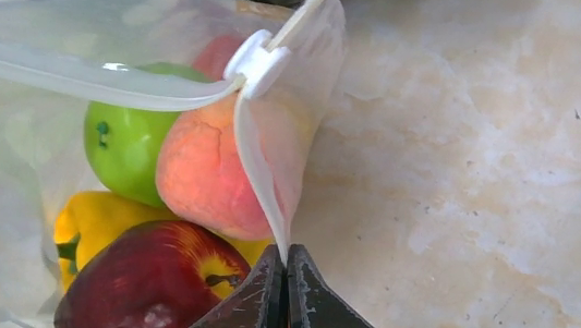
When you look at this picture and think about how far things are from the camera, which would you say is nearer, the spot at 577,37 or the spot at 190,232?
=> spot at 190,232
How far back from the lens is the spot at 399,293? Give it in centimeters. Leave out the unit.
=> 27.7
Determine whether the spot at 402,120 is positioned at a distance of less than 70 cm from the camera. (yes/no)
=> yes
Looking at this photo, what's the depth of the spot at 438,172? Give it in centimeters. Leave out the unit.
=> 29.3
